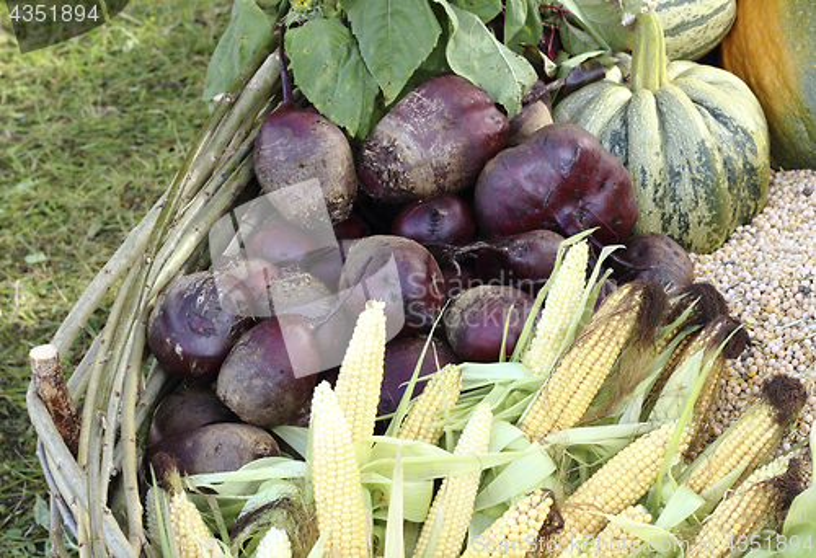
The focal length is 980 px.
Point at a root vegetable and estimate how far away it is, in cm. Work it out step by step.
Pixel: (304, 160)
Edge pixels: (279, 41), (333, 222)
Apparent span = sqrt((333 - 279)^2 + (222 - 41)^2) = 189 px
Physical span ≈ 17.9 cm
Distance from the camera = focal length * physical span / apparent span = 980 * 17.9 / 189 = 92.8 cm
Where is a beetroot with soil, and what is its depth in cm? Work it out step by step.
Pixel: (557, 188)
Edge pixels: (477, 186), (634, 191)
Apparent span = sqrt((634 - 477)^2 + (191 - 186)^2) = 157 px
Physical span ≈ 14.9 cm
Distance from the camera = focal length * physical span / apparent span = 980 * 14.9 / 157 = 93.0 cm
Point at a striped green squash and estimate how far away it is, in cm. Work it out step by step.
Pixel: (679, 141)
Edge pixels: (619, 69), (743, 222)
Apparent span = sqrt((743 - 619)^2 + (222 - 69)^2) = 197 px
Physical span ≈ 21.6 cm
Distance from the camera = focal length * physical span / apparent span = 980 * 21.6 / 197 = 107.5 cm
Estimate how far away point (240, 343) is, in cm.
84.0
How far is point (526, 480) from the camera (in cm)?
75.4
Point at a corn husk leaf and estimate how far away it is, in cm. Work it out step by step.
Pixel: (430, 460)
Edge pixels: (364, 464), (531, 452)
Apparent span = sqrt((531 - 364)^2 + (464 - 452)^2) = 167 px
Physical span ≈ 12.6 cm
Distance from the camera = focal length * physical span / apparent span = 980 * 12.6 / 167 = 73.9 cm
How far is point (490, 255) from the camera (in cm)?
91.8
